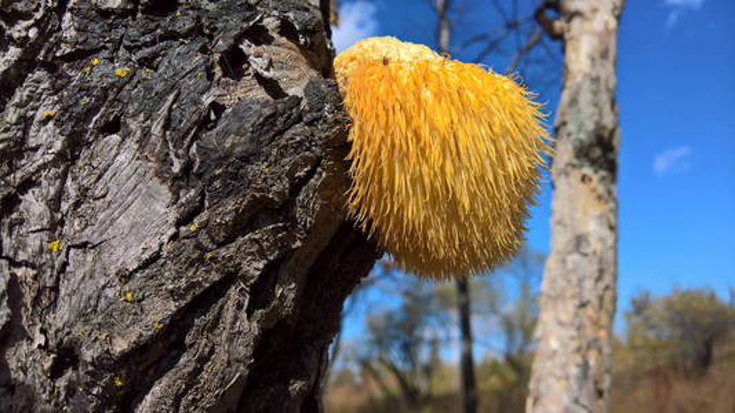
Operator: I'm curious how wide the yellow mushroom @ (437, 156) is. Round it.
Robot: 5 inches
Operator: What's the camera depth reading for the yellow mushroom @ (437, 156)? Round it.
Robot: 13 inches
